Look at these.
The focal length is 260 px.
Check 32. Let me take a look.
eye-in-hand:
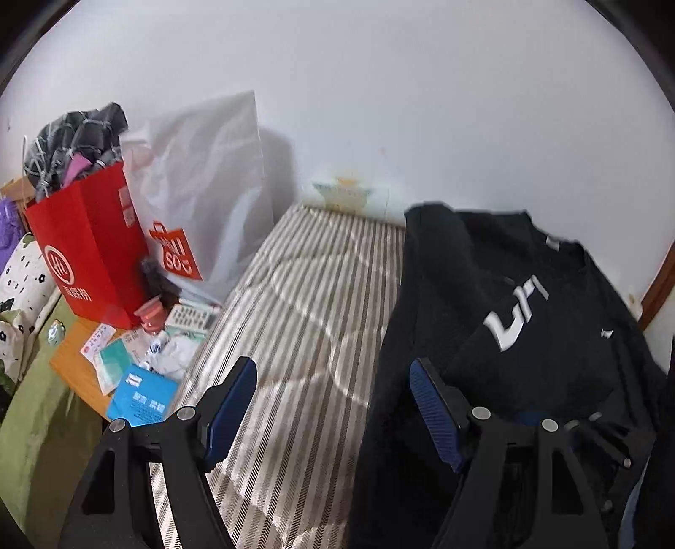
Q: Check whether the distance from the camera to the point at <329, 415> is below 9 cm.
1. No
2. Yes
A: 1.
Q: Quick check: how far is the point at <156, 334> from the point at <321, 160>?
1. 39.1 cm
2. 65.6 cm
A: 1.
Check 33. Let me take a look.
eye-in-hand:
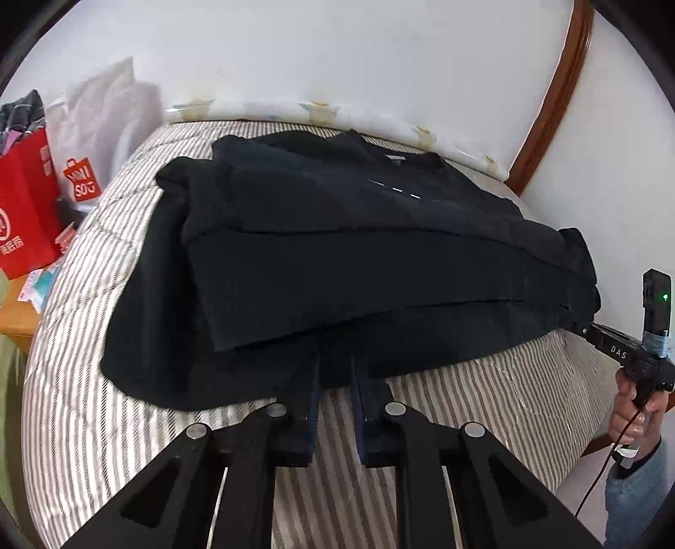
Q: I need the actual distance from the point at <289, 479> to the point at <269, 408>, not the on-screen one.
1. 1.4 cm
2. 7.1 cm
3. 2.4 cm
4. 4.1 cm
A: 2.
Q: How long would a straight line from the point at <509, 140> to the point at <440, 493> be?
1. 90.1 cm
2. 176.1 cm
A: 1.
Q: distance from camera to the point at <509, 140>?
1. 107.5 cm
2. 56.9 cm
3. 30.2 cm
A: 2.
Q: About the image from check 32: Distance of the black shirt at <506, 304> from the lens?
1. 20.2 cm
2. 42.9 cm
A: 1.
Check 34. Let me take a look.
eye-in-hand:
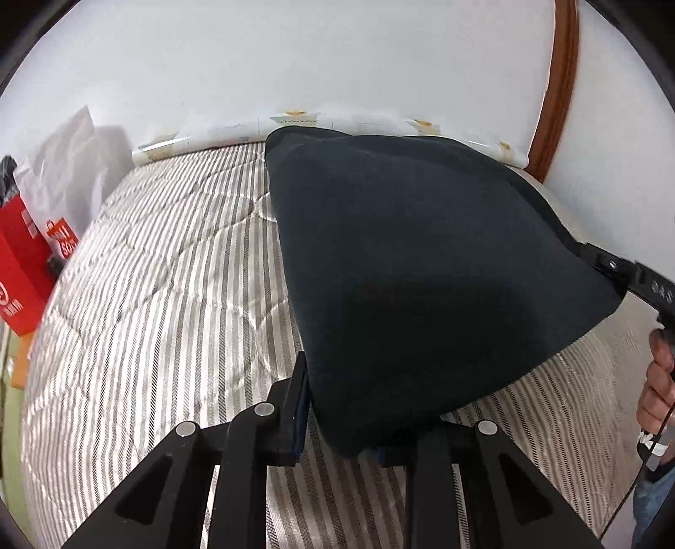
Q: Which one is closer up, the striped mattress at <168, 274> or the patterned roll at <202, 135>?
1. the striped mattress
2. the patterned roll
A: 1.
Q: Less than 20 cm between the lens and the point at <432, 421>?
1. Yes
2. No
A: 1.
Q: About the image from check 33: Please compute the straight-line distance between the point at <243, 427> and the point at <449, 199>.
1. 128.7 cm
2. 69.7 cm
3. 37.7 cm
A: 3.
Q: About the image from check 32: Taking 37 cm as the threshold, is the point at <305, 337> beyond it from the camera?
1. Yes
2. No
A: 2.
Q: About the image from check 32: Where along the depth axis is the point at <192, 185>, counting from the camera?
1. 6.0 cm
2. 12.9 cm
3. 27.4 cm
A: 3.
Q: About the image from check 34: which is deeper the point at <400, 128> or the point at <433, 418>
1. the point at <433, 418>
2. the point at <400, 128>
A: 2.
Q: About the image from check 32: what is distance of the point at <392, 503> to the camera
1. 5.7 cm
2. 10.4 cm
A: 2.
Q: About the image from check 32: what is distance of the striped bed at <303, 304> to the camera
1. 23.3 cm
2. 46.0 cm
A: 1.
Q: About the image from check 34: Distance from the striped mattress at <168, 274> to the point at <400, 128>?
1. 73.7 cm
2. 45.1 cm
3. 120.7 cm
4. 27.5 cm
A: 2.
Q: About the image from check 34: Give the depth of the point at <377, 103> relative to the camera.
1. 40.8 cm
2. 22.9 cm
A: 1.
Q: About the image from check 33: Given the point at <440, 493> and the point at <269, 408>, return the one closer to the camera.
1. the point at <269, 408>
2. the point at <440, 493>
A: 2.
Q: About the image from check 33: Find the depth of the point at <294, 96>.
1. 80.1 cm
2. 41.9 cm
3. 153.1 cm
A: 2.
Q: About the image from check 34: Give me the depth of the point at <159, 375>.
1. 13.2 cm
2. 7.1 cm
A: 1.
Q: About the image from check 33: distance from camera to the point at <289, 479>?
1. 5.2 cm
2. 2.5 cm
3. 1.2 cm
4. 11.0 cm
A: 4.
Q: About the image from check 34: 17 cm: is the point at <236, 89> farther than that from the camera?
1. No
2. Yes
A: 2.
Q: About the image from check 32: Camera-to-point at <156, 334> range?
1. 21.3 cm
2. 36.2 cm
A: 2.
